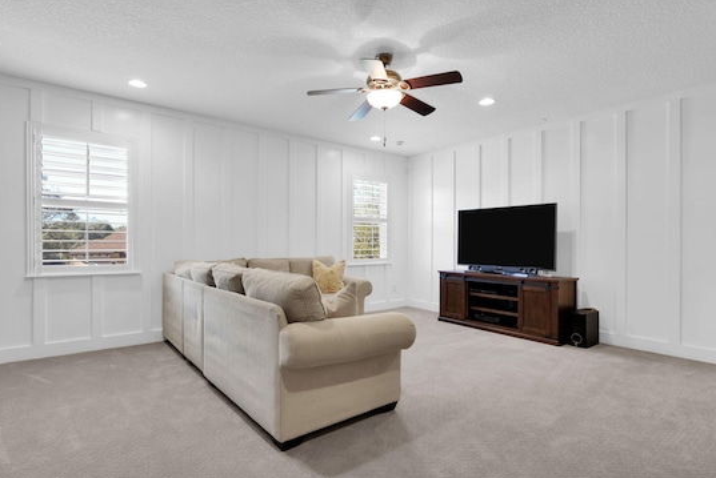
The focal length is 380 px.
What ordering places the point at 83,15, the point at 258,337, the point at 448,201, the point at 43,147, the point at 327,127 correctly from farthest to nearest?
the point at 448,201, the point at 327,127, the point at 43,147, the point at 83,15, the point at 258,337

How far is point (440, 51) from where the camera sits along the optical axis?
3.24m

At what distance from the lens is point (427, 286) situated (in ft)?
22.4

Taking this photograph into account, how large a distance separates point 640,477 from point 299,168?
5045mm

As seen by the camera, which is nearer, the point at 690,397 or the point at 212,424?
the point at 212,424

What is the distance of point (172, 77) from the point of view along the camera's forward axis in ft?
12.3

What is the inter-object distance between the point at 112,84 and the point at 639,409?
5403 mm

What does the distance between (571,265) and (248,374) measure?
430 cm

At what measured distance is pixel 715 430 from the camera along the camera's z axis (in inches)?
94.6

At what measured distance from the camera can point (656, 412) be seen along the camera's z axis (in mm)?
2675

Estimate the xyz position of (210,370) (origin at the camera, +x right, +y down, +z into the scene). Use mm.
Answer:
(-1184, 1056, 3035)

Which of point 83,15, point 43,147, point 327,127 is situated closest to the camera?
point 83,15

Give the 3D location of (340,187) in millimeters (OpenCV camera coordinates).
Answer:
(-287, -844, 6280)

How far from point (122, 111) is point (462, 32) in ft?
12.1

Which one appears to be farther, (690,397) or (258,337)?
(690,397)

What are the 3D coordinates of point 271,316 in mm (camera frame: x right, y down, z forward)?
(-487, 434, 2138)

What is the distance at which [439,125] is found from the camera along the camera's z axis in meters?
5.29

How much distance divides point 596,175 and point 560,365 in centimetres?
245

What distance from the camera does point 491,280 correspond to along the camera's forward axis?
517 cm

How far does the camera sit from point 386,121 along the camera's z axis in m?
5.09

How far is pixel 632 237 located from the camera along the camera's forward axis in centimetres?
443

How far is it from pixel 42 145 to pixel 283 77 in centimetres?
253

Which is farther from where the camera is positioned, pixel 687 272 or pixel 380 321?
pixel 687 272
